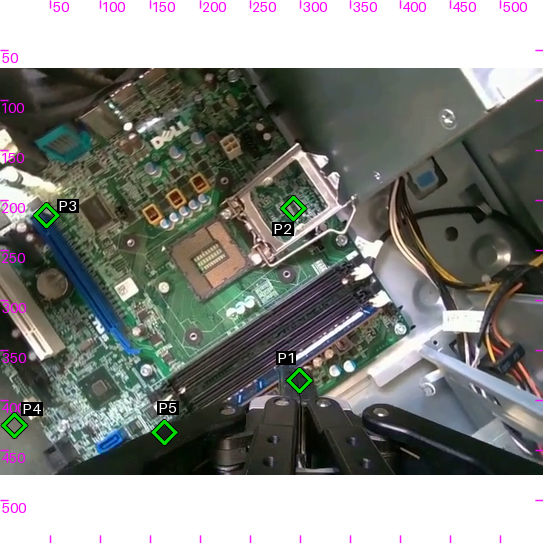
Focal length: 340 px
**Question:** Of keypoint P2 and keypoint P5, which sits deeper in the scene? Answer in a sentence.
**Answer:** It would be keypoint P2.

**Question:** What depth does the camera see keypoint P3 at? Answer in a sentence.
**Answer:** That's 215 mm.

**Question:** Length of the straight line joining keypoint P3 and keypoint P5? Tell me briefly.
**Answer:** Best guess: 188 mm.

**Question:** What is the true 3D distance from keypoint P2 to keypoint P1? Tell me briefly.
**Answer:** Around 121 mm, point to point.

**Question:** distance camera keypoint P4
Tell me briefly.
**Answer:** Close to 211 mm.

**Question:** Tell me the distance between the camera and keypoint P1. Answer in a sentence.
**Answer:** That's 143 mm.

